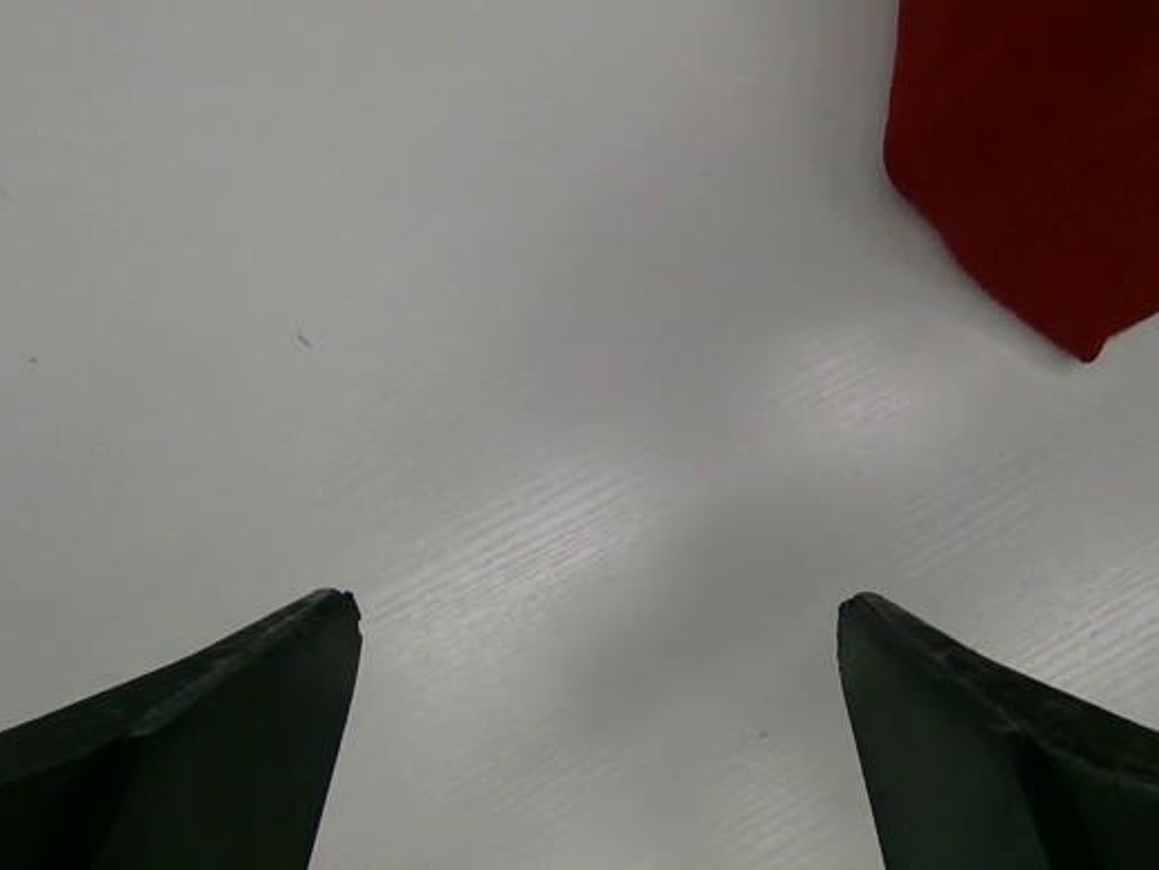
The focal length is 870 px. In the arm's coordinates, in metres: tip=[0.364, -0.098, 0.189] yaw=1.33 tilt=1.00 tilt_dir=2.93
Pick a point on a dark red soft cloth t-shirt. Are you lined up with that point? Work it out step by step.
Dark red soft cloth t-shirt: pixel (1106, 127)
Going straight down, the gripper lands at: (639, 603)
Gap right in the image ≈ 0.176 m
Gap up in the image ≈ 0.173 m
Image right, in the arm's axes = (cos(yaw), sin(yaw)) = (cos(1.33), sin(1.33)) = (0.238, 0.971)
Image up, in the arm's axes = (-sin(yaw), cos(yaw)) = (-0.971, 0.238)
Move = gap right × image right + gap up × image up = 0.176 × (0.238, 0.971) + 0.173 × (-0.971, 0.238) = (-0.126, 0.212) m
Goal = tip + move = (0.364, -0.098) + (-0.126, 0.212) = (0.238, 0.114) m
Length of the move = √((-0.126)² + 0.212²) = 0.247 m
Lined up (within 0.02 m)? 0.247 ≥ 0.02, so no
